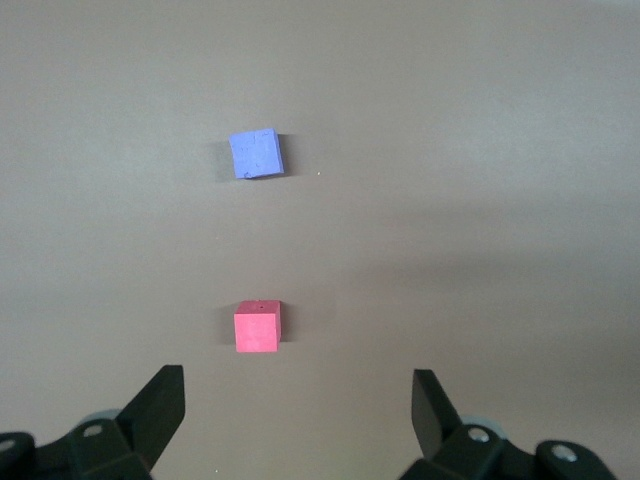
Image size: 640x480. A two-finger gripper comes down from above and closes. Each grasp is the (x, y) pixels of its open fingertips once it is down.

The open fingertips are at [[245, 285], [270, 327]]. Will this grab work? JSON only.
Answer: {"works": false, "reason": "finger_hits_object"}

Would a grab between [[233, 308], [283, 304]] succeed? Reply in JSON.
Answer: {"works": true}

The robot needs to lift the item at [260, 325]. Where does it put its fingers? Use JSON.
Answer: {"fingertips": [[233, 325], [285, 324]]}

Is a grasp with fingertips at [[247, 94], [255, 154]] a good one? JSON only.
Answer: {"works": false, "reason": "finger_hits_object"}

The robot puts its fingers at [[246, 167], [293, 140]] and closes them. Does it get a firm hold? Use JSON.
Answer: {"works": false, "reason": "finger_hits_object"}

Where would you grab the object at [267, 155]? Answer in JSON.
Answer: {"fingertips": [[230, 159], [288, 150]]}

